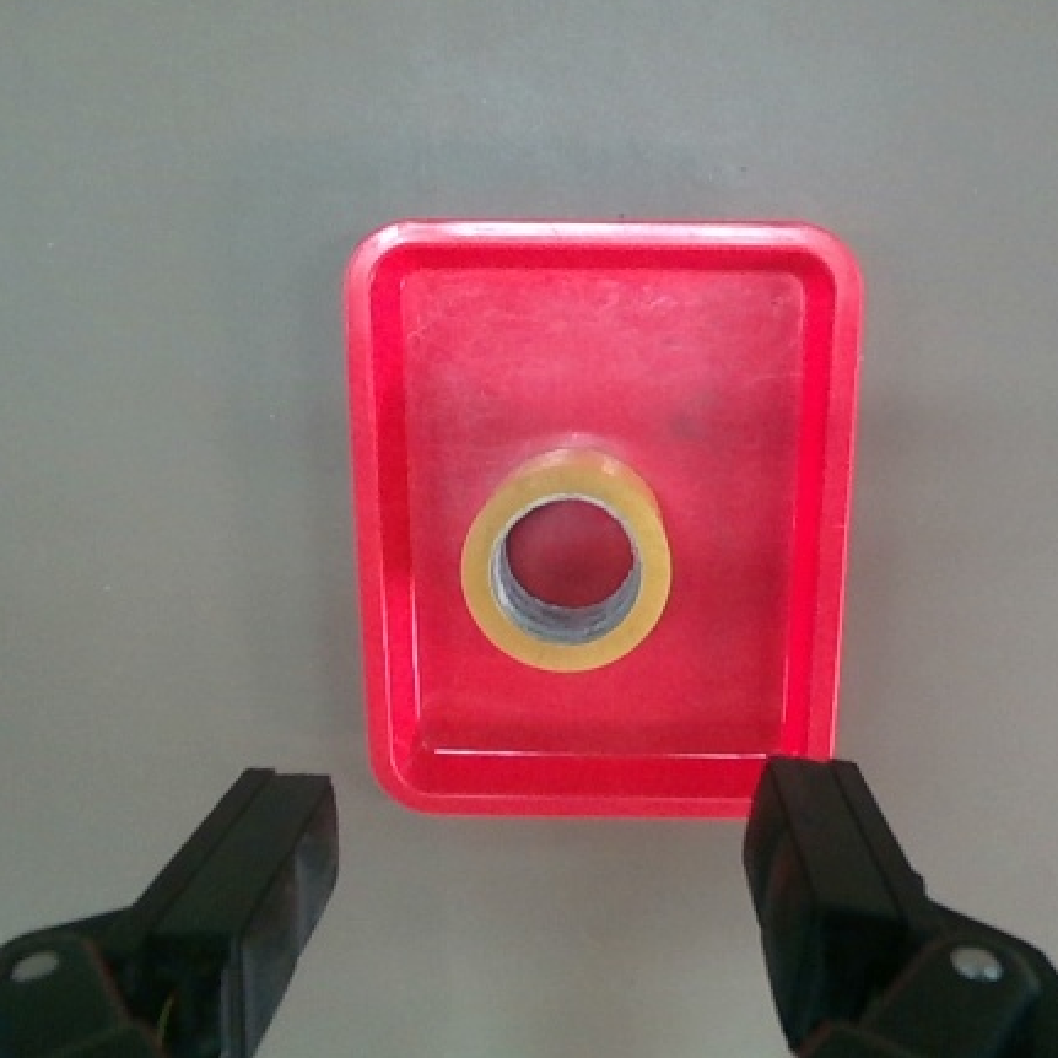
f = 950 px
Prompt: Would the tape near x=546, y=637 take up more room on the table than the red tray near x=683, y=354?
Response: no

Prompt: In the sentence 'the tape near x=546, y=637 is ___ than the red tray near x=683, y=354', which word makes the sentence true, bigger or smaller?
Response: smaller

